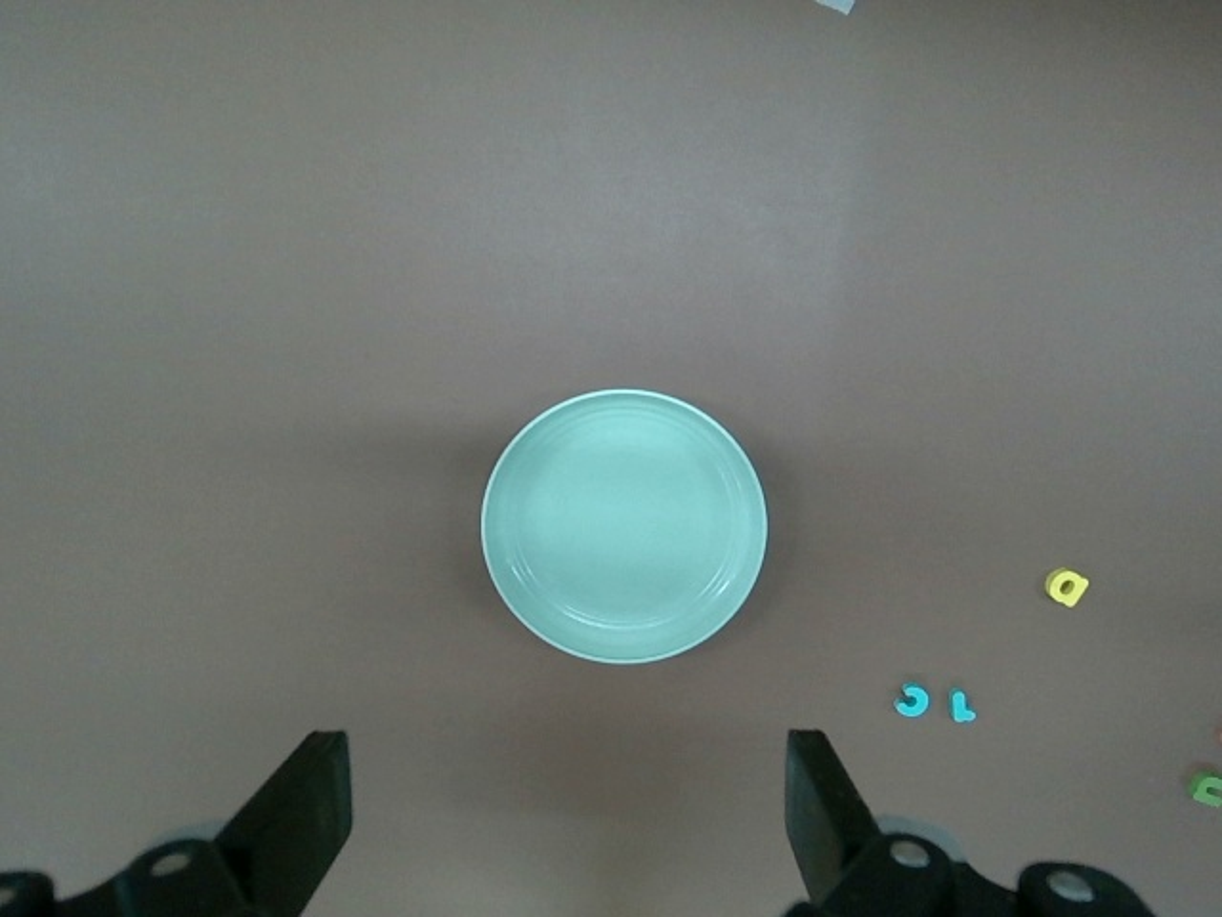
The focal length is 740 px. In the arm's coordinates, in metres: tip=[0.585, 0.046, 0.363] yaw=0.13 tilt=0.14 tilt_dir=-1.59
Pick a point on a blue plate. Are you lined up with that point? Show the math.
Blue plate: pixel (625, 516)
Spot straight below the gripper: (612, 437)
Error right in the image ≈ 0.008 m
Error up in the image ≈ -0.057 m
Image right, in the arm's axes = (cos(yaw), sin(yaw)) = (cos(0.13), sin(0.13)) = (0.992, 0.130)
Image up, in the arm's axes = (-sin(yaw), cos(yaw)) = (-0.130, 0.992)
Move = error right · image right + error up · image up = 0.008 · (0.992, 0.130) + (-0.057) · (-0.130, 0.992) = (0.015, -0.056) m
New position = tip + move = (0.585, 0.046) + (0.015, -0.056) = (0.600, -0.010) m
Length of the move = √(0.015² + (-0.056)²) = 0.058 m
Lined up (within 0.02 m)? 0.058 ≥ 0.02, so no
